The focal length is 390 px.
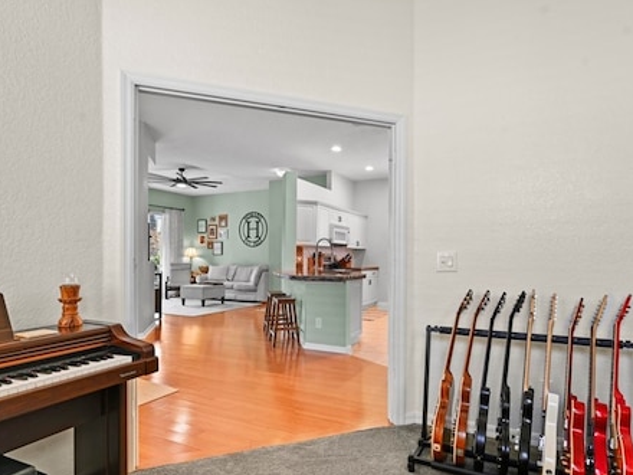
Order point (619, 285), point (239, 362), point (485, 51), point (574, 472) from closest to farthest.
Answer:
point (574, 472), point (619, 285), point (485, 51), point (239, 362)

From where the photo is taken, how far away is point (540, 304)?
2139 mm

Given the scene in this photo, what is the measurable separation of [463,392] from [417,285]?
0.75 meters

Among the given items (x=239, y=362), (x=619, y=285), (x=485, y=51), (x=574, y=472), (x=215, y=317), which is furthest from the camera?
(x=215, y=317)

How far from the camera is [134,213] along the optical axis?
2149mm

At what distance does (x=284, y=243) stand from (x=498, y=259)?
4734 mm

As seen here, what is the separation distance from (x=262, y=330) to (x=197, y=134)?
2892 millimetres

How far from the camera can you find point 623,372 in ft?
6.29

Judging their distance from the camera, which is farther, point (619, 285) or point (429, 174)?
point (429, 174)

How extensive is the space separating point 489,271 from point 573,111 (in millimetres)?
998

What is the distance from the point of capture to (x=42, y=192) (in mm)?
1865

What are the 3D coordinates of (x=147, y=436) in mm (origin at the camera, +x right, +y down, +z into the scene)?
(-1028, 1228, 2456)

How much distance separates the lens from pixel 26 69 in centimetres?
184

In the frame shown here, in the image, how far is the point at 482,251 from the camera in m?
2.31

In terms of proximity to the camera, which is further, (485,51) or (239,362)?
(239,362)

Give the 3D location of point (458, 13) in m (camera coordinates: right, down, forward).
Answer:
(0.90, -1.40, 2.48)

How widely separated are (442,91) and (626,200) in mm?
1230

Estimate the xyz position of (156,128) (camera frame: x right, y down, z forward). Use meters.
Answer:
(-2.04, -1.38, 5.37)

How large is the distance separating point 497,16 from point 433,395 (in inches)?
93.0

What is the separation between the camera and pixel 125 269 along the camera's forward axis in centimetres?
209

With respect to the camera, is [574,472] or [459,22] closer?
[574,472]

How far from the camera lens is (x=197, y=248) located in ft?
35.0

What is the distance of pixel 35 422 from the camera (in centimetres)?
157
